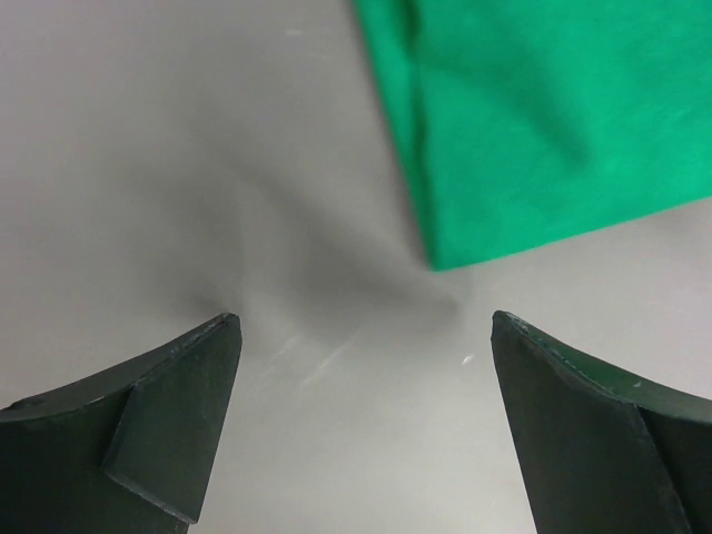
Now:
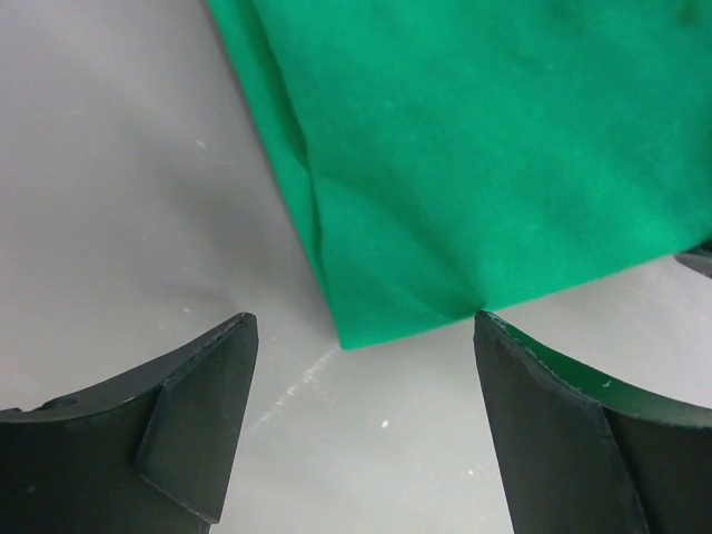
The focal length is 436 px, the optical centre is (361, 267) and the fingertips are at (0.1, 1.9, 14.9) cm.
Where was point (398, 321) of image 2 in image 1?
[505, 234]
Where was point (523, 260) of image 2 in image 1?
[656, 158]
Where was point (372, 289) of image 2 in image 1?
[482, 195]
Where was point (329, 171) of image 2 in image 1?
[442, 60]
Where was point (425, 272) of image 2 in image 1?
[544, 173]
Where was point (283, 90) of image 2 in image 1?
out of view
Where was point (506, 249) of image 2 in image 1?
[641, 143]
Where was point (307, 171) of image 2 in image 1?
[413, 62]
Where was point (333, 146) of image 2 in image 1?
[455, 23]
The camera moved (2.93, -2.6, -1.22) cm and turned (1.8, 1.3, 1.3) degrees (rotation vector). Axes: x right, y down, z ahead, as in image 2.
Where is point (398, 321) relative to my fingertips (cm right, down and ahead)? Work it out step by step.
Match in image 1: (505, 234)
Lens distortion: small
With the camera's turn undone = (505, 234) rotated by (-1.8, -1.3, -1.3) degrees = (493, 245)
Parallax in x = 493 - 398 = 95 px
Pixels from centre = 493 - 361 = 132 px
Depth = (focal length · move right - pixels from centre · move ahead) / parallax = (436 · 2.93 - 132 · (-1.22)) / 95 = (1277.48 - (-161.04)) / 95 = 1438.52 / 95 = 15.1 cm
Right of the camera = (x - centre x) · depth / focal length = (398 - 361) · 15.1 / 436 = 1.3 cm
Down from the camera = (y - centre y) · depth / focal length = (321 - 267) · 15.1 / 436 = 1.9 cm
Offset = (right, down, depth) - fingertips = (1.3, 1.9, 15.1) - (0.1, 1.9, 14.9) = (1.2, 0.0, 0.2) cm
Between the fingers? yes
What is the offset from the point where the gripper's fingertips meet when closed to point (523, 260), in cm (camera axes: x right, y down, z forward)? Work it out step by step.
Match in image 1: (656, 158)
Lens distortion: small
With the camera's turn undone = (656, 158) rotated by (-1.8, -1.3, -1.3) degrees = (637, 168)
Parallax in x = 637 - 523 = 114 px
Pixels from centre = 637 - 361 = 276 px
Depth = (focal length · move right - pixels from centre · move ahead) / parallax = (436 · 2.93 - 276 · (-1.22)) / 114 = (1277.48 - (-336.72)) / 114 = 1614.2 / 114 = 14.2 cm
Right of the camera = (x - centre x) · depth / focal length = (523 - 361) · 14.2 / 436 = 5.3 cm
Down from the camera = (y - centre y) · depth / focal length = (260 - 267) · 14.2 / 436 = -0.2 cm
Offset = (right, down, depth) - fingertips = (5.3, -0.2, 14.2) - (0.1, 1.9, 14.9) = (5.2, -2.1, -0.7) cm
Between the fingers? no
